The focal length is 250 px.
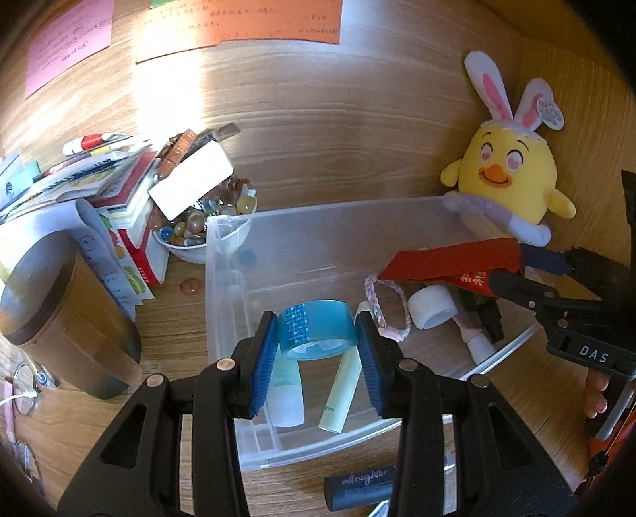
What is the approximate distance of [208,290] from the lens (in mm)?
123

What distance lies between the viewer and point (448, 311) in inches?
7.02

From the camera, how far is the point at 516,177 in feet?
0.686

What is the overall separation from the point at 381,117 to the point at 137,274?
1.031ft

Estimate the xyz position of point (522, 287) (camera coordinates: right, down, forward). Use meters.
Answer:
(0.134, 0.020, 0.117)

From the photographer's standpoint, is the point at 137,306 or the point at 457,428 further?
the point at 137,306

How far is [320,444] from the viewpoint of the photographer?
0.076m

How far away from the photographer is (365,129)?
0.863 ft

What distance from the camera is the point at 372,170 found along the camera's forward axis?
0.306 m

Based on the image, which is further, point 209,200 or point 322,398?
point 209,200

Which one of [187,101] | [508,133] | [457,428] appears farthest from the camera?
[508,133]

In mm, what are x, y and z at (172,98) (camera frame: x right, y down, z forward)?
(-145, -159, 173)

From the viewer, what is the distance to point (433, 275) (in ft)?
0.584

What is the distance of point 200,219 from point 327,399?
0.173 meters

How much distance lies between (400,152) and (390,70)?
11.6 cm

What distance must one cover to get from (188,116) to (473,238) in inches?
12.83

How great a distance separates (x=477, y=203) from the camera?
24.1 centimetres
